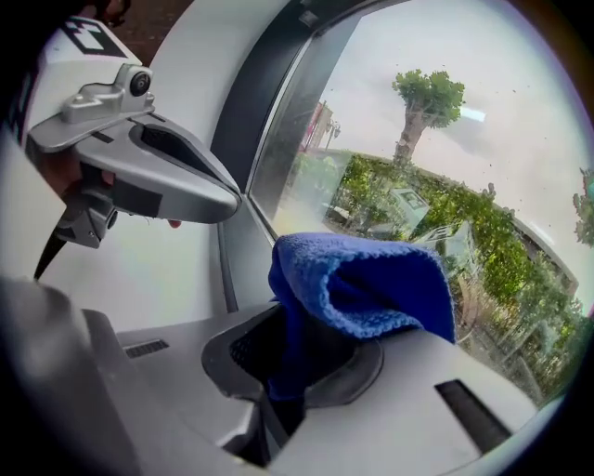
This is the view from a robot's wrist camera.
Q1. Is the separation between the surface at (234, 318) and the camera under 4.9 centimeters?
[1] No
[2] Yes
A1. 1

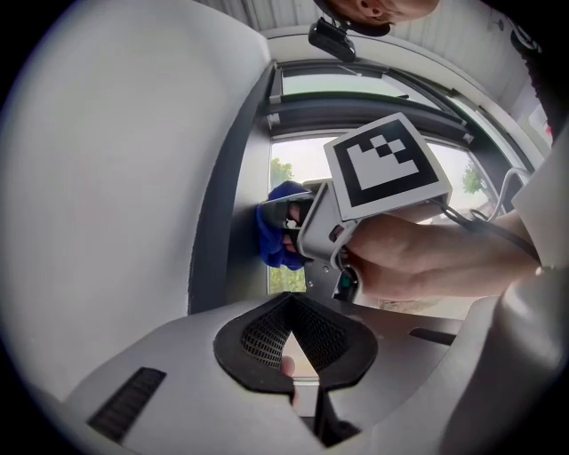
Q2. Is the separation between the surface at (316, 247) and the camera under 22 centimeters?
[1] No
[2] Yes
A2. 2

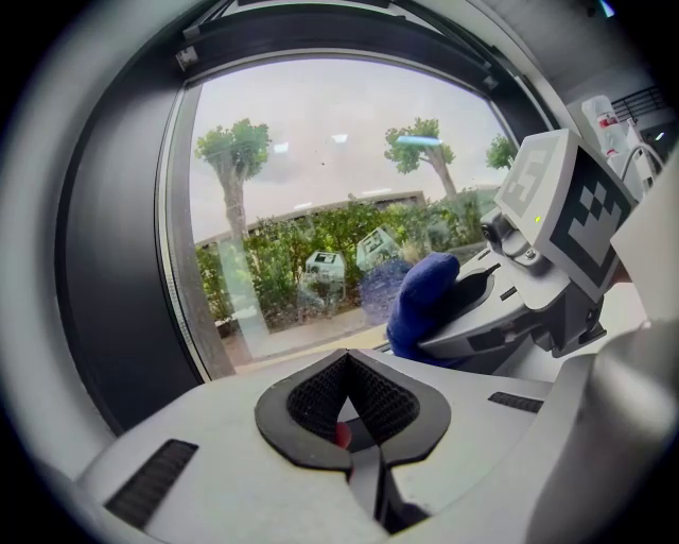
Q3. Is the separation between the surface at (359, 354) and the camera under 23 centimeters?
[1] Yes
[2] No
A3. 1

